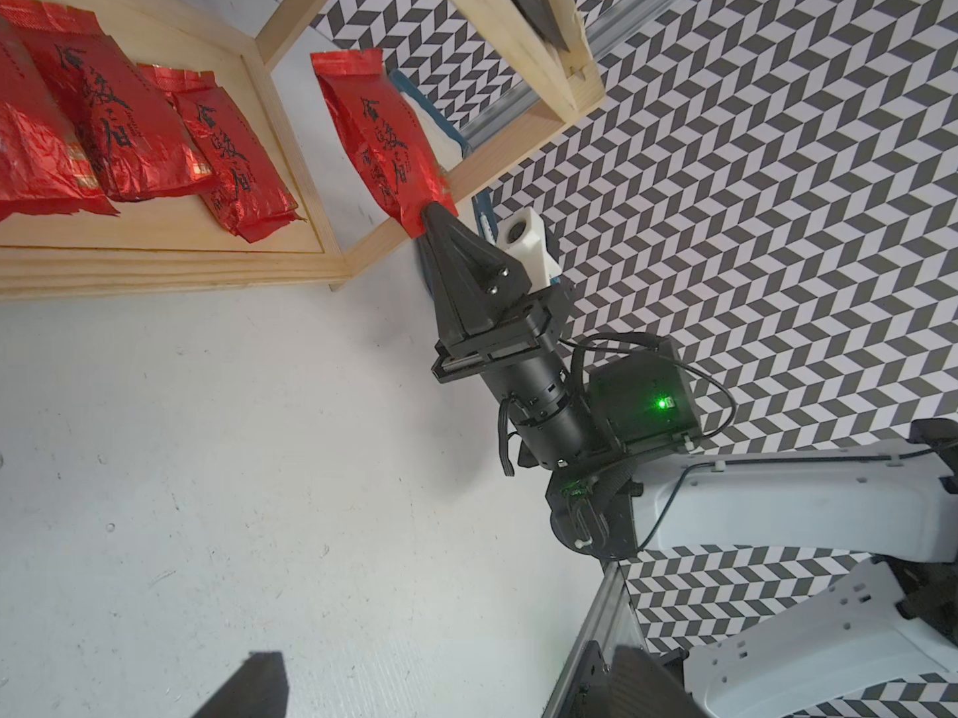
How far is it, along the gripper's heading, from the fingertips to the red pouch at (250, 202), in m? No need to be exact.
0.23 metres

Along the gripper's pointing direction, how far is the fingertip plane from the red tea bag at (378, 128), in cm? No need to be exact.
24 centimetres

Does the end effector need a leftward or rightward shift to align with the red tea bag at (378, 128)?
left

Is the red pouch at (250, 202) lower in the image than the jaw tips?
no

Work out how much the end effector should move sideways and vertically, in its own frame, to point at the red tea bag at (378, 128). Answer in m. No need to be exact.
left 0.03 metres; up 0.11 metres

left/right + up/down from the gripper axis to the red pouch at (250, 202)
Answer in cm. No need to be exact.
left 11 centimetres; up 7 centimetres

